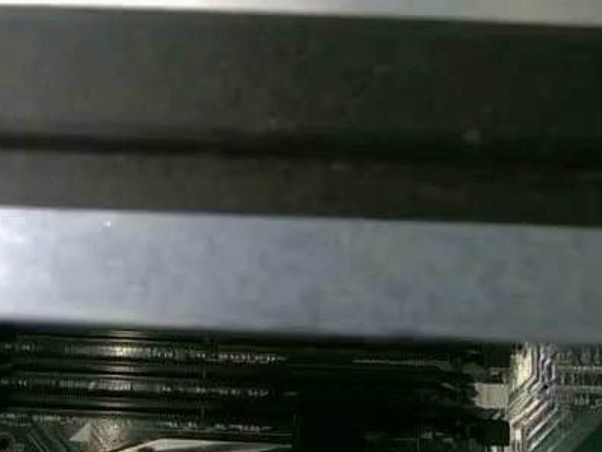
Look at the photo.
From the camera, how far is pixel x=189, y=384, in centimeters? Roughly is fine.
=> Its depth is about 18 cm.
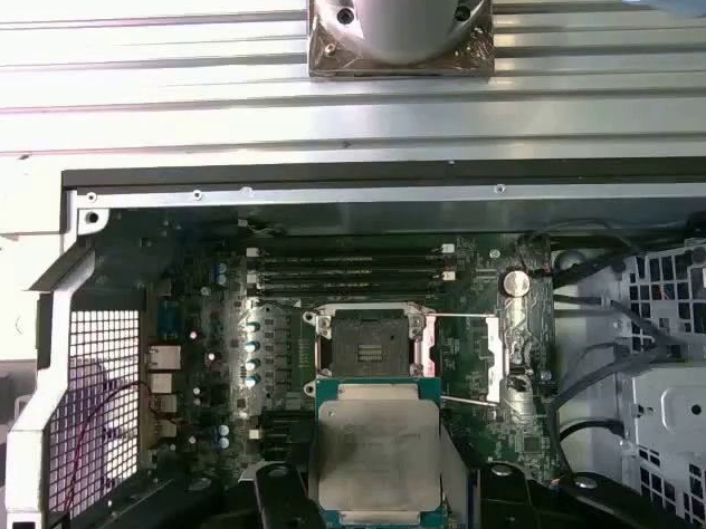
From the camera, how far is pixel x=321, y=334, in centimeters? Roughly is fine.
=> Its depth is about 34 cm.
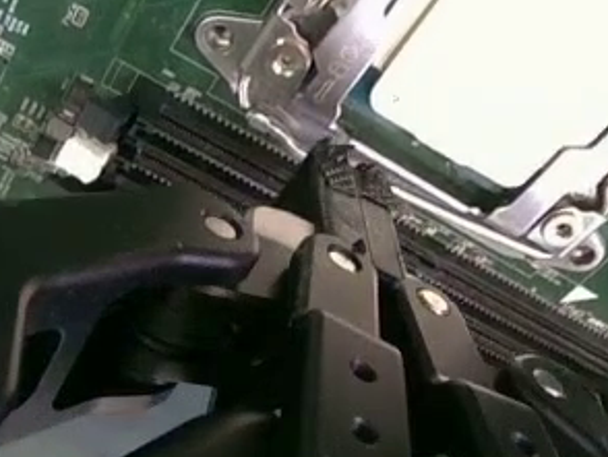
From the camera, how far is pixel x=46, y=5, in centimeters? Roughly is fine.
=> Its depth is about 16 cm.
